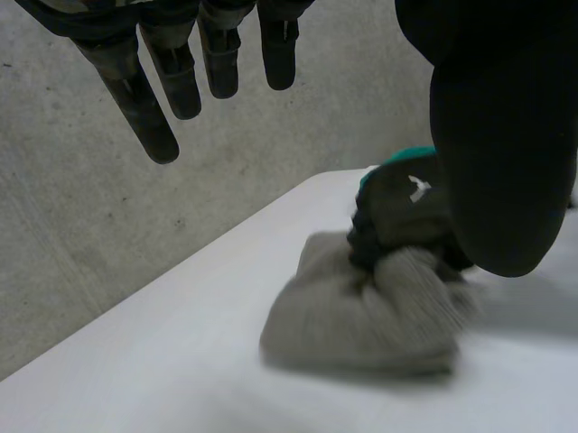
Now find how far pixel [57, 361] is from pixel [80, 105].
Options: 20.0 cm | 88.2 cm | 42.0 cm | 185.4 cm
42.0 cm

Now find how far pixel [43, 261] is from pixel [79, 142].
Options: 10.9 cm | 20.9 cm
20.9 cm

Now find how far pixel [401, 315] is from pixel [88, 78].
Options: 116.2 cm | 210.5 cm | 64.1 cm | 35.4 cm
64.1 cm

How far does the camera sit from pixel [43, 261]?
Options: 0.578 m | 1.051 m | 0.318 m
0.578 m

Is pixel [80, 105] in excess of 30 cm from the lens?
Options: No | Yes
Yes

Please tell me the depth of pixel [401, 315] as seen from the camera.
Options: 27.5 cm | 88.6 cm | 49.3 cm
27.5 cm

